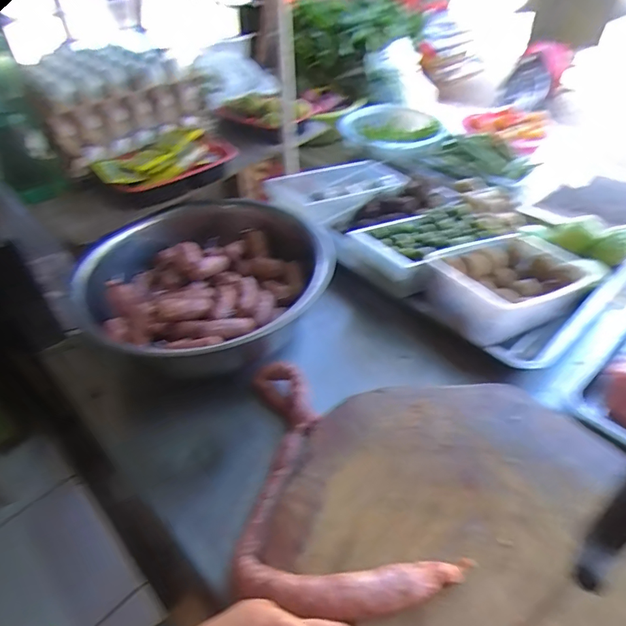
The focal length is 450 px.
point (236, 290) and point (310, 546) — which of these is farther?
point (236, 290)

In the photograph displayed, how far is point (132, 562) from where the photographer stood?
1.038 metres

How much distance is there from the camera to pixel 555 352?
0.629 m

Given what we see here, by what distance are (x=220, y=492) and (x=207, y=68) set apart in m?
0.872

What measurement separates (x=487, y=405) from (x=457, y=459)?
82mm

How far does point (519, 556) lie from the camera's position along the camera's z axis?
0.393 meters

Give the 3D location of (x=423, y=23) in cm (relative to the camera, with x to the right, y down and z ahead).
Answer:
(32.0, -84.2, 129.9)

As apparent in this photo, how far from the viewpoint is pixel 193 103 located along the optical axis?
34.33 inches

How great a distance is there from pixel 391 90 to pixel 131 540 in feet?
4.365

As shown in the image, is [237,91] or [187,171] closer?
[187,171]

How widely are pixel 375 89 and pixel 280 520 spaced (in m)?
1.172

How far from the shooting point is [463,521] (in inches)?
16.39

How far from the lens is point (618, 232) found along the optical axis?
744 mm

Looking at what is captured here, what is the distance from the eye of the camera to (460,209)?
2.715 feet

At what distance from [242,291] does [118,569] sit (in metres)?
0.815

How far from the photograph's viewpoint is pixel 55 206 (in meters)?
0.780

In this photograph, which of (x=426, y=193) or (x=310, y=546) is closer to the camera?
(x=310, y=546)

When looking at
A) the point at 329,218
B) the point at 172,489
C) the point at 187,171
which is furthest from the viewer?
the point at 329,218

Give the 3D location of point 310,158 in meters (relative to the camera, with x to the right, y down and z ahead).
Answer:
(-0.006, -0.397, 1.148)

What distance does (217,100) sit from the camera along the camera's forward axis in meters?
0.975

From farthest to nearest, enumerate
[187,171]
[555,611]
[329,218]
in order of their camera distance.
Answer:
[329,218] > [187,171] > [555,611]

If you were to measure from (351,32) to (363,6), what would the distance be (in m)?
0.173

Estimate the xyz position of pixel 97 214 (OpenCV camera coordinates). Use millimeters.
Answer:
(-360, -165, 744)
